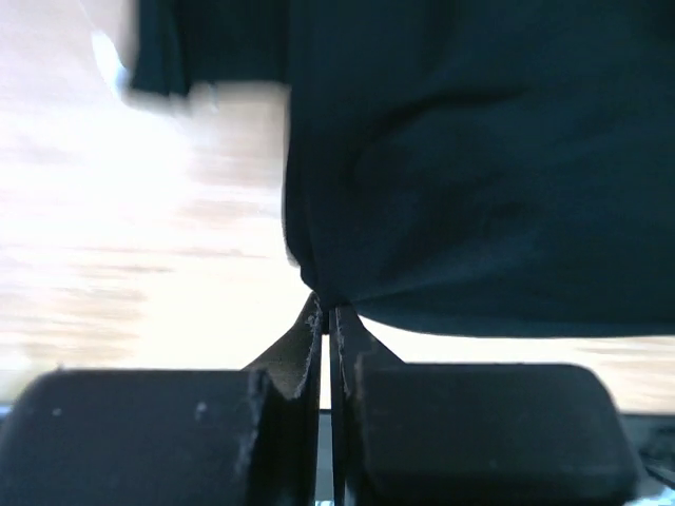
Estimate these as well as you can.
The photo places the spot at pixel (489, 189) at a depth of 23.8 cm.
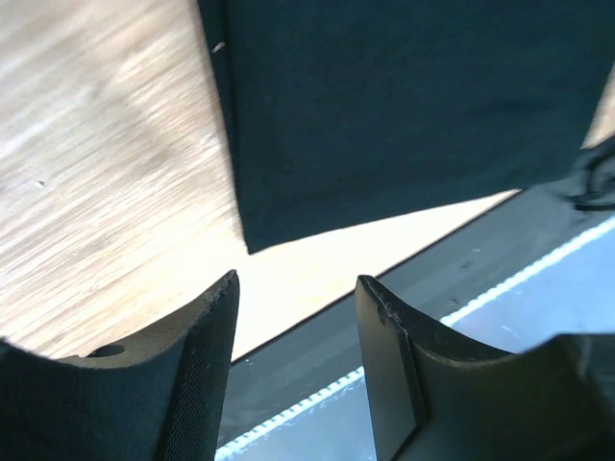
The photo places the spot at pixel (66, 297) at a depth of 21.7 cm.
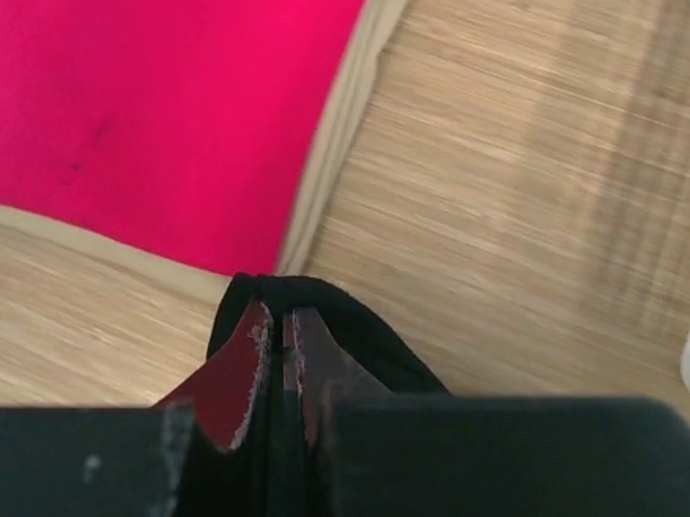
The photo places the spot at pixel (22, 90) at a depth of 26.6 cm.
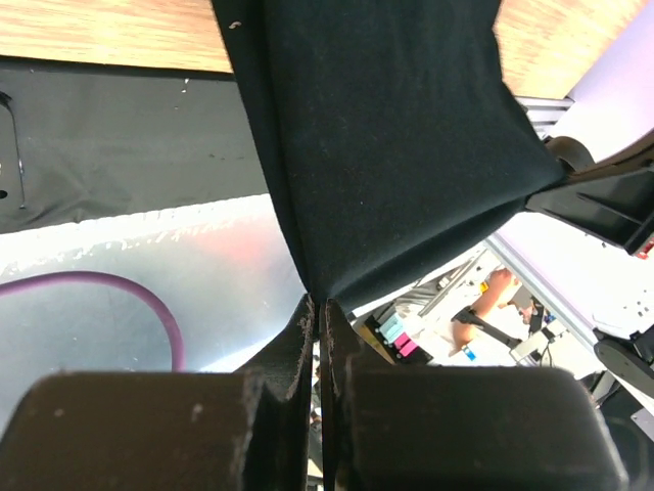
The photo places the spot at pixel (198, 292) at a depth of 41.7 cm.
